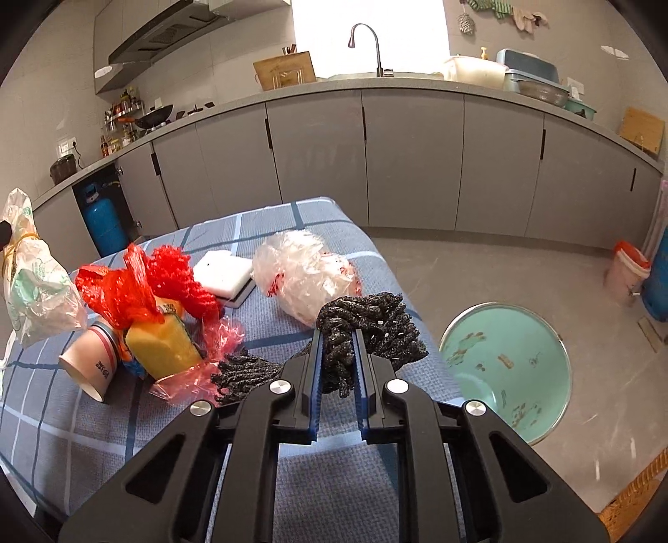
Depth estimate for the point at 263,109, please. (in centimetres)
Looks like 95.8 centimetres.

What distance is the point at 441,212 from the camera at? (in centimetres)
Approximately 111.3 centimetres.

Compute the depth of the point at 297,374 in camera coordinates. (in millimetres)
The camera is 84 millimetres from the point at 297,374.

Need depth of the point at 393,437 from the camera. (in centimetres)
Looks like 6.1 centimetres.

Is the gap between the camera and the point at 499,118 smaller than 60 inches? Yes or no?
Yes.

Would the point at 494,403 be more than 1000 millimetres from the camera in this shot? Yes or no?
No.

